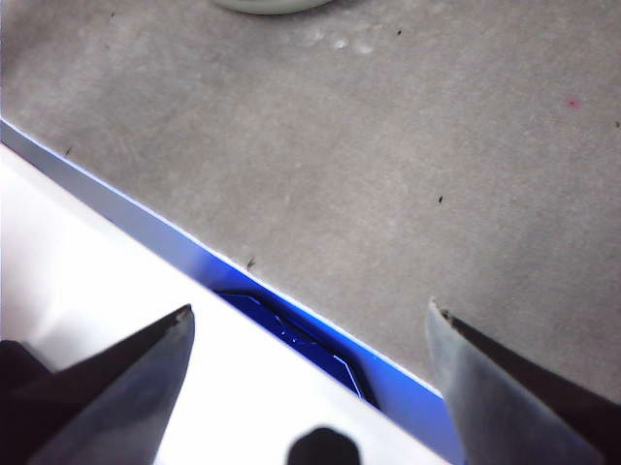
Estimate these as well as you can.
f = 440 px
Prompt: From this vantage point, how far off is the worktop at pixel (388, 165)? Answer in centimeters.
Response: approximately 36.2 cm

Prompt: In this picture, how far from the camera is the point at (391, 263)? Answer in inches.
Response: approximately 13.3 in

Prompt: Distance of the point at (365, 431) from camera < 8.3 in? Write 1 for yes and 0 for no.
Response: 0

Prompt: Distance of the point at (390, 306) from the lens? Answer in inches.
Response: approximately 13.0 in

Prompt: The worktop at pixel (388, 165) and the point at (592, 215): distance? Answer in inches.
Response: approximately 6.1 in

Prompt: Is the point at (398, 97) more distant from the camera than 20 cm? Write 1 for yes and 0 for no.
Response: 1

